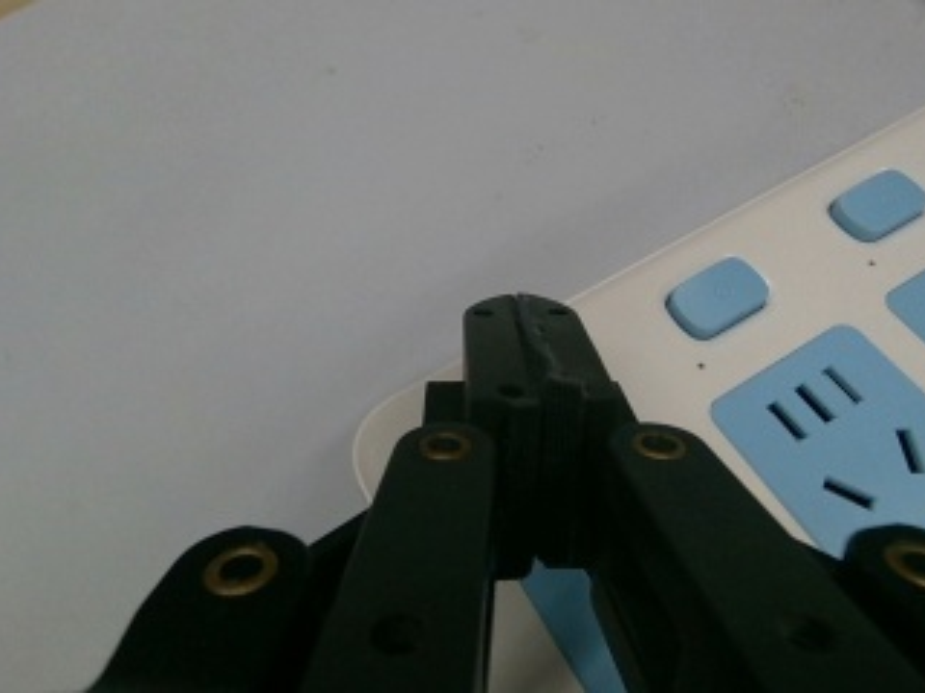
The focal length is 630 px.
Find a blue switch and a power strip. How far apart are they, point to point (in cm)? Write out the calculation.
Blue switch: at (721, 295), depth ≈ 11.7 cm
Power strip: at (848, 333), depth ≈ 11.3 cm
Gap in the image plane ≈ 2.3 cm
Depth gap = 11.7 − 11.3 = 0.4 cm
Total distance = √(gap in the image plane² + depth gap²) = √(2.3² + 0.4²) = 2.3 cm
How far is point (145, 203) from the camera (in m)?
0.18
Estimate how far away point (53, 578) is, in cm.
12.8
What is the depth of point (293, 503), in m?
0.13
